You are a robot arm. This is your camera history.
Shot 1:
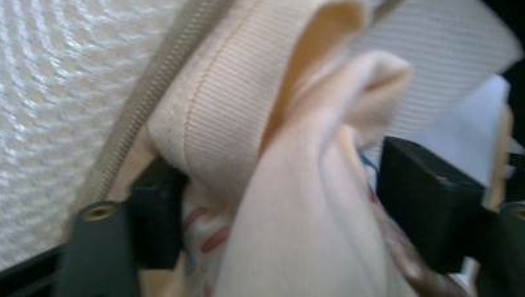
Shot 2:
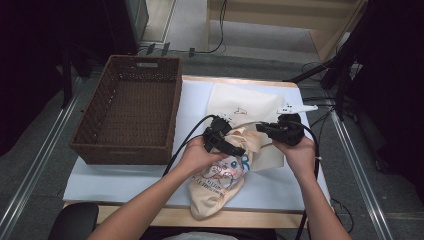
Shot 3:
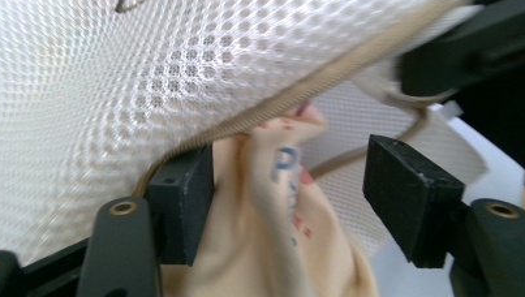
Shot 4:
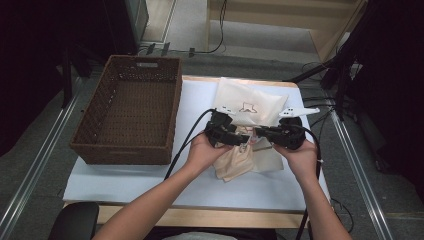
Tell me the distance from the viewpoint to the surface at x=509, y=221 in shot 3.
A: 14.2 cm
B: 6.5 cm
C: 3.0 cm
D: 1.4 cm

B

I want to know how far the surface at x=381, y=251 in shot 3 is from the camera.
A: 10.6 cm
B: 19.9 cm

B

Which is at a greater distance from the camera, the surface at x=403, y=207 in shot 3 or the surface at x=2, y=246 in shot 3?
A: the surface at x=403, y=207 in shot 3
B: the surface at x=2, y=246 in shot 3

B

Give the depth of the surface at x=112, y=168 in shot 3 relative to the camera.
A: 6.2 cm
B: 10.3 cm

B

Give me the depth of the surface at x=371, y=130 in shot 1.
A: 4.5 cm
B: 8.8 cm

B

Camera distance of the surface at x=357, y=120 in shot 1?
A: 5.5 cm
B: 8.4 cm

B

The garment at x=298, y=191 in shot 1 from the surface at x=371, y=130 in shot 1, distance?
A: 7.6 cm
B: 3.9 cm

B

